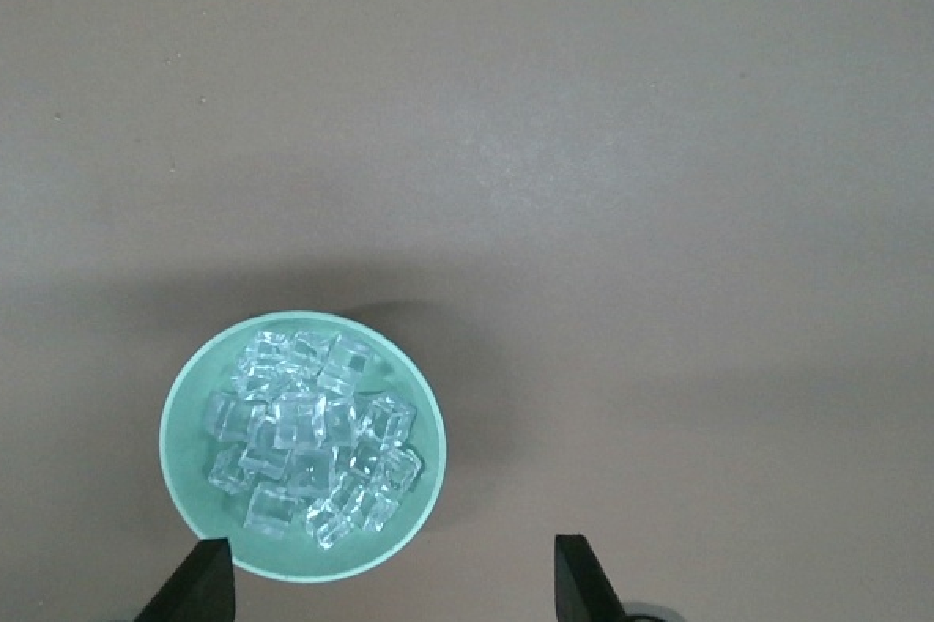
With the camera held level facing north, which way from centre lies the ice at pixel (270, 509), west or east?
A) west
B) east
A
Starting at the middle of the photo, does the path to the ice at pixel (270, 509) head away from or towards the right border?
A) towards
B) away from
B
